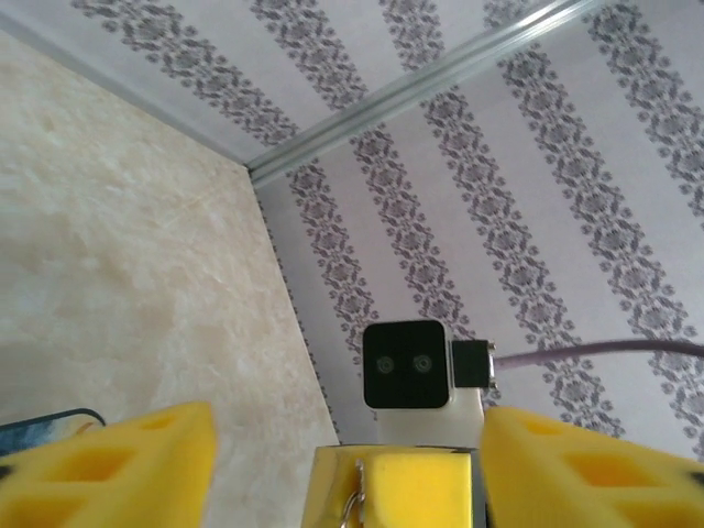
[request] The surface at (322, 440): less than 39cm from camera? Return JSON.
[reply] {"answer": false}
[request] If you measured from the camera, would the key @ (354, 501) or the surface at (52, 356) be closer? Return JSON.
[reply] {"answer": "key @ (354, 501)"}
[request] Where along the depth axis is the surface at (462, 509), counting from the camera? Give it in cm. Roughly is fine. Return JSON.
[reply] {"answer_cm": 12}
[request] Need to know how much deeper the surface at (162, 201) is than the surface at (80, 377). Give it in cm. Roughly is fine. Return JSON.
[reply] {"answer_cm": 17}
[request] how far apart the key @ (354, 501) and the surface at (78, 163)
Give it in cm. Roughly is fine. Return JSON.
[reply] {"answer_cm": 40}
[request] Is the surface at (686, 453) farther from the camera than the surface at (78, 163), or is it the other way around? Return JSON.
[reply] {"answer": "surface at (686, 453)"}
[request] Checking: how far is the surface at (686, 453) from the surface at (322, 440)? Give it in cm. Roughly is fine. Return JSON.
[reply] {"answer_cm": 48}
